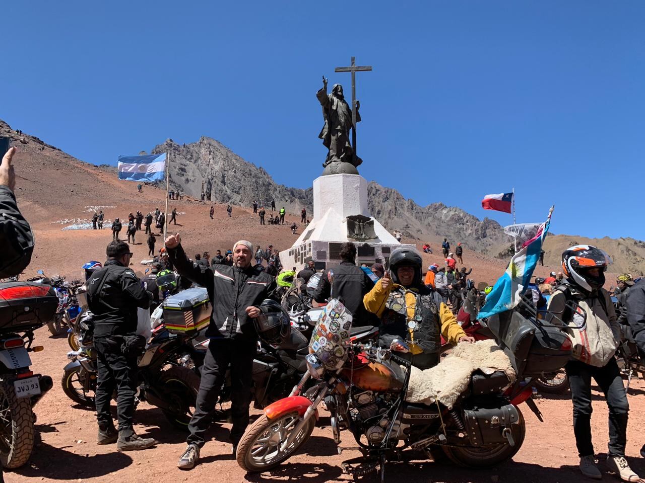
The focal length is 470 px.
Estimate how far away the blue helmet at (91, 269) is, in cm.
514.5
